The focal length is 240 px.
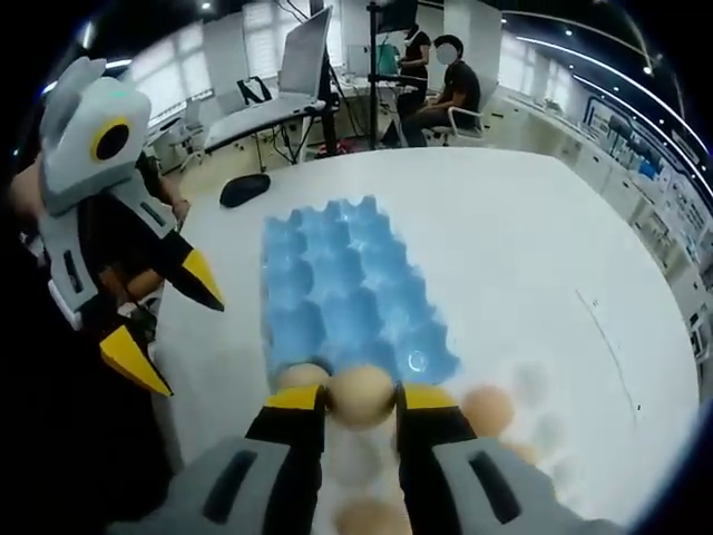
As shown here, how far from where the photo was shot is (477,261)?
271mm

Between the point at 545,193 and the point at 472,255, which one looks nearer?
the point at 472,255

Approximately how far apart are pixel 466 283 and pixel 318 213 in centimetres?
20.2

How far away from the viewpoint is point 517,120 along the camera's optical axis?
1.941 metres

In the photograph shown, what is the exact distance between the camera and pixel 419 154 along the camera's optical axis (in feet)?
1.549

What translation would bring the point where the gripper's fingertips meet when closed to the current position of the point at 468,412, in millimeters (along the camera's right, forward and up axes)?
(65, 6, -43)

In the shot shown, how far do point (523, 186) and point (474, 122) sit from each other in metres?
1.479

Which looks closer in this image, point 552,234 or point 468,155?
point 552,234

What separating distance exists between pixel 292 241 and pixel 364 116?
6.148 feet

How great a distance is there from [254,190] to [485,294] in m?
0.396

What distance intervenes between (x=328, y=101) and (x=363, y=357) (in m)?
0.564

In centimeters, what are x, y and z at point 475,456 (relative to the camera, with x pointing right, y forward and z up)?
(3.2, 4.6, -5.1)

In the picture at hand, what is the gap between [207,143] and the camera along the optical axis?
344mm

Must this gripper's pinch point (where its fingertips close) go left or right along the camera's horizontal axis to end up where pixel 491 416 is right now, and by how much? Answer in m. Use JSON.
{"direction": "right", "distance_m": 0.080}

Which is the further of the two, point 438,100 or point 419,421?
point 438,100

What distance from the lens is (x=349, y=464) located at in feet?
0.394

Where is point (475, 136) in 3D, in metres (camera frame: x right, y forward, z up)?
(0.910, 1.468, 1.104)

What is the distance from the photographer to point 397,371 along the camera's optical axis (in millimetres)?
167

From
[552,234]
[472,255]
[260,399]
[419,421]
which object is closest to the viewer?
[419,421]

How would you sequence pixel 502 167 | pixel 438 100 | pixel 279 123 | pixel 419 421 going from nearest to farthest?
pixel 419 421, pixel 279 123, pixel 502 167, pixel 438 100

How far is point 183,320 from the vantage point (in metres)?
0.225

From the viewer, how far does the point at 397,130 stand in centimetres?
178.8

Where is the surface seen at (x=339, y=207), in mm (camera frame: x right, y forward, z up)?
(-27, 288, 85)

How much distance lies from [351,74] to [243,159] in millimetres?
1696

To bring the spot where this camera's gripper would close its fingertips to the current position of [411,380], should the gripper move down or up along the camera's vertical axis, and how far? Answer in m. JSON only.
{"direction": "down", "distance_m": 0.023}

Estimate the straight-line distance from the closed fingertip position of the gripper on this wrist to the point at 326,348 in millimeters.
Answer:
56

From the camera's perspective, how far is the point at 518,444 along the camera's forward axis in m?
0.114
